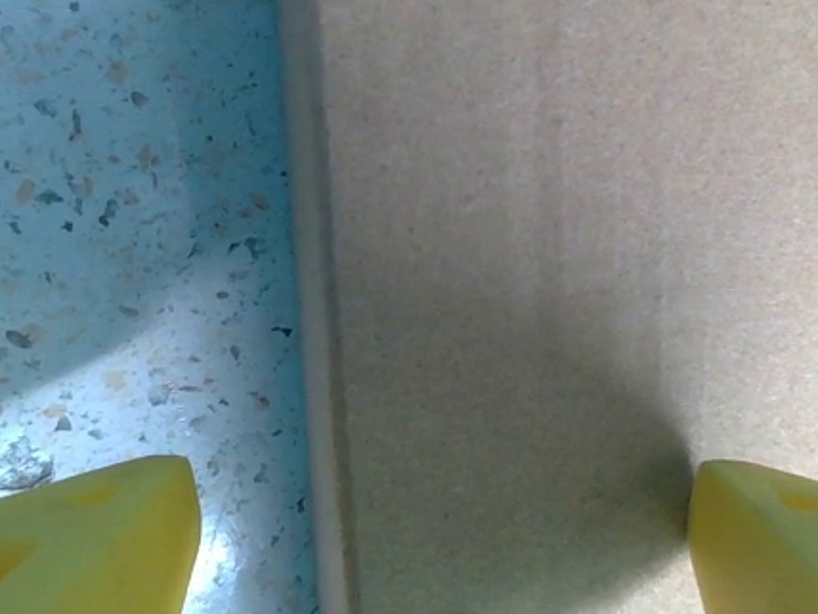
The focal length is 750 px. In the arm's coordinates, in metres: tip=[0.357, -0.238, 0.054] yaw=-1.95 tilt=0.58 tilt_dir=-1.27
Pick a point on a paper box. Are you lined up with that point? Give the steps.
Paper box: at (683, 148)
Spot straight below the gripper: (441, 496)
Offset right in the image ≈ 0.026 m
Offset up in the image ≈ 0.044 m
Image right, in the arm's axes = (cos(yaw), sin(yaw)) = (cos(-1.95), sin(-1.95)) = (-0.370, -0.929)
Image up, in the arm's axes = (-sin(yaw), cos(yaw)) = (0.929, -0.370)
Move = offset right × image right + offset up × image up = 0.026 × (-0.370, -0.929) + 0.044 × (0.929, -0.370) = (0.031, -0.040) m
Target = tip + move = (0.357, -0.238) + (0.031, -0.040) = (0.388, -0.278) m
Distance to move = √(0.031² + (-0.040)²) = 0.051 m
Lined up (within 0.02 m)? 0.051 ≥ 0.02, so no
